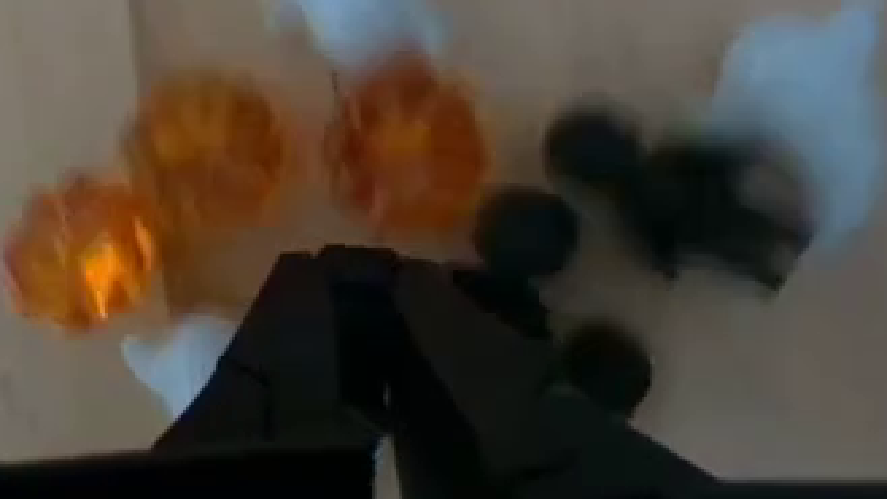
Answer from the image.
gripper opening for the Halloween decoration at x=403, y=144 ... 2.3 cm
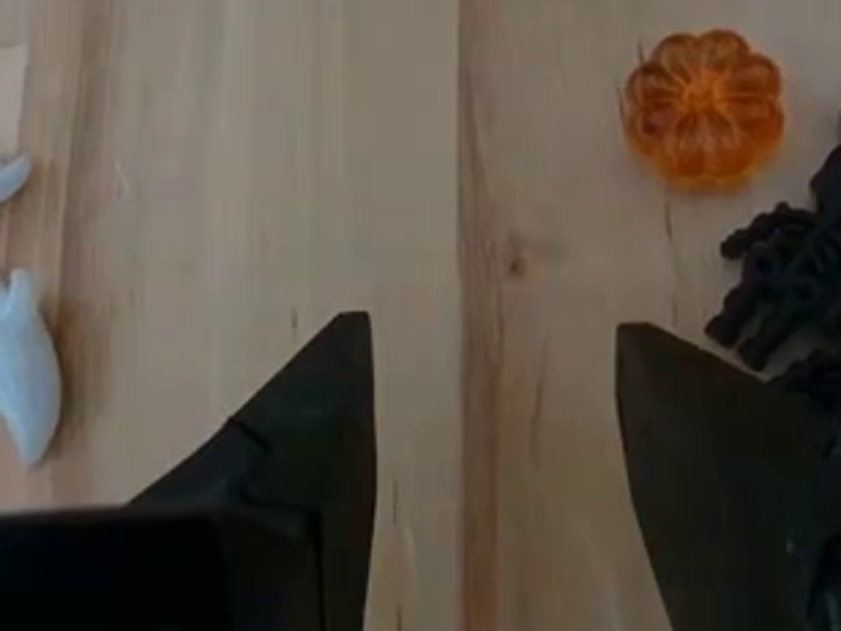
gripper opening for the orange pumpkin at x=703, y=105 ... 2.3 cm
